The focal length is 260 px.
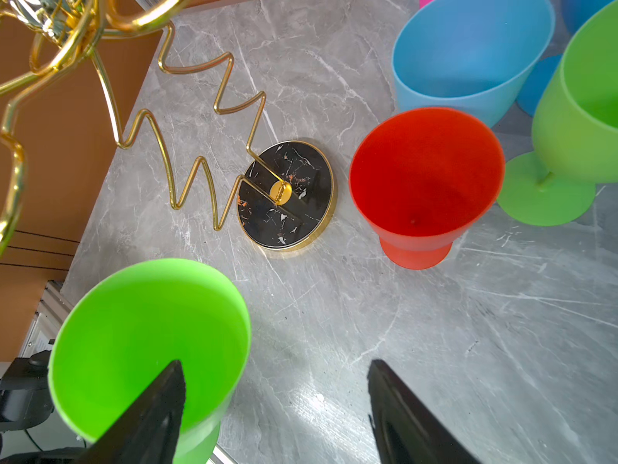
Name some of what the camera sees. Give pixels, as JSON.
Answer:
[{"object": "light blue glass", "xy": [471, 60]}, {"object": "red glass", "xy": [424, 181]}]

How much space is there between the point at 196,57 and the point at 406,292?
61.2 centimetres

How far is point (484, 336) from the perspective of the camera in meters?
0.282

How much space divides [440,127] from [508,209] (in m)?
0.167

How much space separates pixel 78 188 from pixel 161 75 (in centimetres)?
33.3

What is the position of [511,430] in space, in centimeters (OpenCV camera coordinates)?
(17.8, 16.6, 26.3)

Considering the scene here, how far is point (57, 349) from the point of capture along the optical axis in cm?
9.9

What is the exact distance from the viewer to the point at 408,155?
215 millimetres

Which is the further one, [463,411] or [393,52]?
[463,411]

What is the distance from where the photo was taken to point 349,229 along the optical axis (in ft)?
1.145

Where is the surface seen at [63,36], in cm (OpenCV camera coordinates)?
(-12.5, -9.4, 11.5)

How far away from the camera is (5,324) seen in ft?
1.717

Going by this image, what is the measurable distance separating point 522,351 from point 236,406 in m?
0.328

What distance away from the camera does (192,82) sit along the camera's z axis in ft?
1.747

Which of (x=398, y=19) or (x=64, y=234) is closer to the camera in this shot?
(x=398, y=19)

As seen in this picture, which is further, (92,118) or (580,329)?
(92,118)

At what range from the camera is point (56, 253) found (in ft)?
1.883

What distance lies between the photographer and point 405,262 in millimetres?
318
